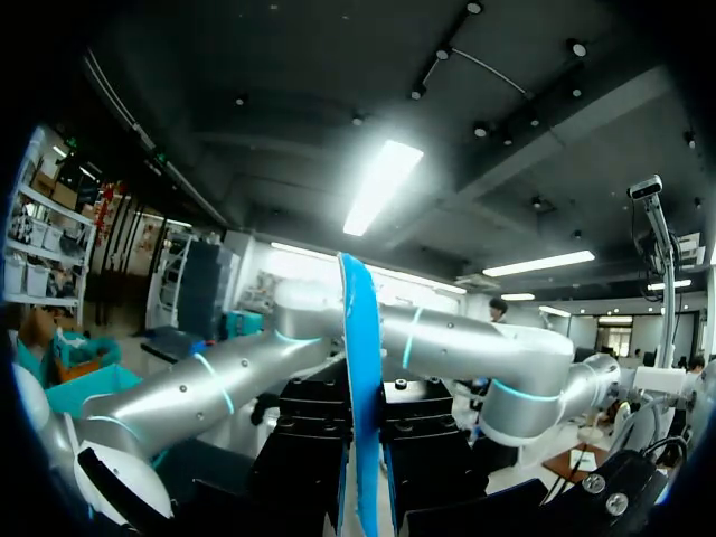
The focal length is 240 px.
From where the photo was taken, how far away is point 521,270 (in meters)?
3.346

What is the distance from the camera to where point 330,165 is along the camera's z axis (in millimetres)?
2733

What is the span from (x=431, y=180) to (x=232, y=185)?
352.7cm

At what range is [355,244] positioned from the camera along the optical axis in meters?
4.727

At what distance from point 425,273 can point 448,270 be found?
0.536 metres

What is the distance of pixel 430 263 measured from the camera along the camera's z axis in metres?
4.825

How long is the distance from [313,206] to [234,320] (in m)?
2.748

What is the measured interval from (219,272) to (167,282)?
2.684m

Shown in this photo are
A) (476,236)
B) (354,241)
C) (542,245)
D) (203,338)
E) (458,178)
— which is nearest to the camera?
(203,338)

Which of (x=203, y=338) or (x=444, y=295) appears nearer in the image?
(x=203, y=338)

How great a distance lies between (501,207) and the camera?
2517 mm

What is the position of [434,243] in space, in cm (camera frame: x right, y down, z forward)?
(127.2, -56.5, 414.0)

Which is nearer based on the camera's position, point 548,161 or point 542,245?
point 548,161

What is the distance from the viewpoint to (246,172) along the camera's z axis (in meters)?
3.299

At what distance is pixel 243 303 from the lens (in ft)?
14.504

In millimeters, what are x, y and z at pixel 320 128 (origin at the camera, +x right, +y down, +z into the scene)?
(-492, -1642, 2258)

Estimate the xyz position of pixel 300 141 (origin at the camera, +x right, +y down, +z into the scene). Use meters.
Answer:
(-0.790, -1.642, 2.517)

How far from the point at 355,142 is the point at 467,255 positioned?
3024 mm

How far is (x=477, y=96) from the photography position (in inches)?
54.28

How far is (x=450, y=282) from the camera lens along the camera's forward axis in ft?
15.816

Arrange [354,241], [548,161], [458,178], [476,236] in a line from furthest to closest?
[354,241] → [476,236] → [458,178] → [548,161]

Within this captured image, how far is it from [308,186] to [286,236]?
4.982 feet

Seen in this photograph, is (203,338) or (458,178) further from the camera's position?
(458,178)
